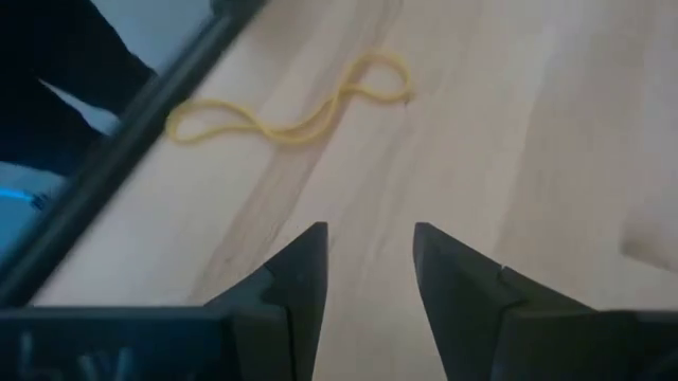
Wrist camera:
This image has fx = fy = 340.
* **the surface at (122, 165) depth (from camera):** 0.187 metres
* **camera depth of the surface at (425, 295):** 0.097 metres
* **3D distance between the surface at (586, 276) and the surface at (116, 287):** 0.207 metres
* **estimated depth of the surface at (107, 243):** 0.168 metres
* **the surface at (116, 287) z distance from camera:** 0.158 metres
